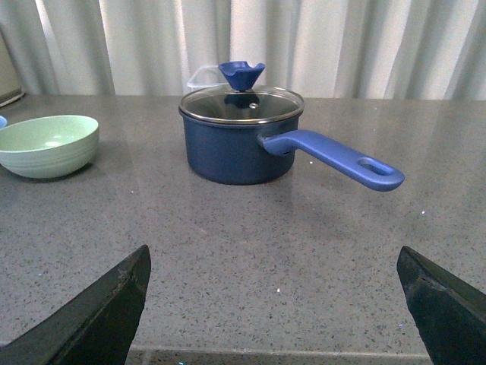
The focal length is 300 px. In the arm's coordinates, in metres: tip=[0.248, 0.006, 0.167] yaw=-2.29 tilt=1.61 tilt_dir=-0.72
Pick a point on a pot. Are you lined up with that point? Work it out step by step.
Pot: pixel (235, 144)
Going straight down, the gripper lands: below the image
Gap right in the image ≈ -0.020 m
Gap up in the image ≈ 0.264 m
Image right, in the arm's axes = (cos(yaw), sin(yaw)) = (cos(-2.29), sin(-2.29)) = (-0.659, -0.752)
Image up, in the arm's axes = (-sin(yaw), cos(yaw)) = (0.752, -0.659)
Move = gap right * image right + gap up * image up = -0.020 * (-0.659, -0.752) + 0.264 * (0.752, -0.659) = (0.212, -0.159) m
Goal = tip + move = (0.248, 0.006) + (0.212, -0.159) = (0.460, -0.153) m
Distance to move = sqrt(0.212^2 + (-0.159)^2) = 0.265 m
Lined up (within 0.02 m)? 0.265 >= 0.02, so no
